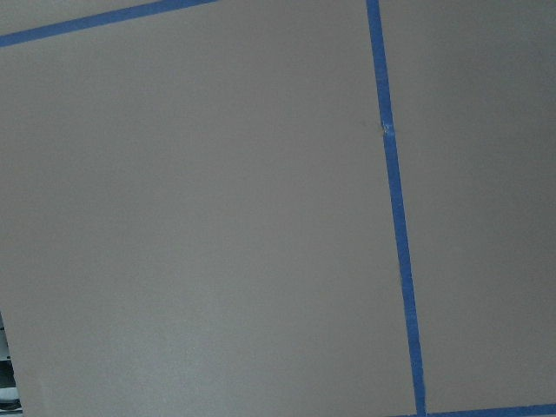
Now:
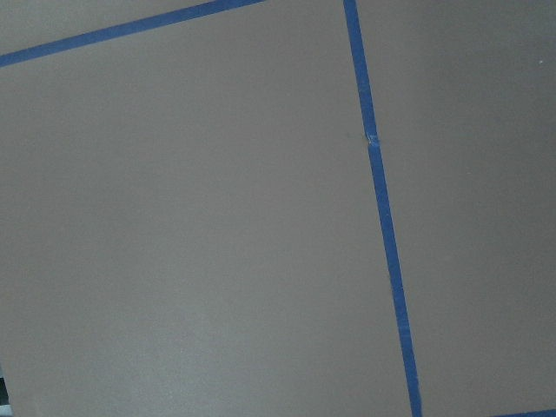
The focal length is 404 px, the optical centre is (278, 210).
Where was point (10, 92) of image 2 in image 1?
[28, 68]
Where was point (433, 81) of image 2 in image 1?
[451, 72]
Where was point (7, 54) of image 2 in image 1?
[25, 29]
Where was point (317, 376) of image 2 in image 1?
[323, 362]
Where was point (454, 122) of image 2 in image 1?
[470, 114]
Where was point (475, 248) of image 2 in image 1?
[485, 241]
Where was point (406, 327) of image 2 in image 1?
[413, 317]
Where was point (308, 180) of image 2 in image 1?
[322, 167]
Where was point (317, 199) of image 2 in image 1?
[330, 186]
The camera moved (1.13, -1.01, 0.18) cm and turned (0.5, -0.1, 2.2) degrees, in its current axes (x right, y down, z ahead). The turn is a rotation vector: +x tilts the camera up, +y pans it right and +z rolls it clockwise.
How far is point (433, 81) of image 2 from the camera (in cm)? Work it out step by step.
Same point in image 1: (451, 72)
Lens distortion: small
With the camera's turn undone = (451, 72) rotated by (-0.5, 0.1, -2.2) degrees = (446, 69)
Disparity in x = 446 − 433 = 13 px
Pixels from centre = 446 − 278 = 168 px
Depth = (focal length × move right − pixels from centre × move ahead) / disparity = (404 × 1.13 − 168 × 0.18) / 13 = (456.52 − 30.24) / 13 = 426.28 / 13 = 32.8 cm
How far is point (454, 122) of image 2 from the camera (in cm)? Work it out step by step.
Same point in image 1: (470, 114)
Lens distortion: small
With the camera's turn undone = (470, 114) rotated by (-0.5, 0.1, -2.2) degrees = (467, 110)
Disparity in x = 467 − 454 = 13 px
Pixels from centre = 467 − 278 = 189 px
Depth = (focal length × move right − pixels from centre × move ahead) / disparity = (404 × 1.13 − 189 × 0.18) / 13 = (456.52 − 34.02) / 13 = 422.5 / 13 = 32.5 cm
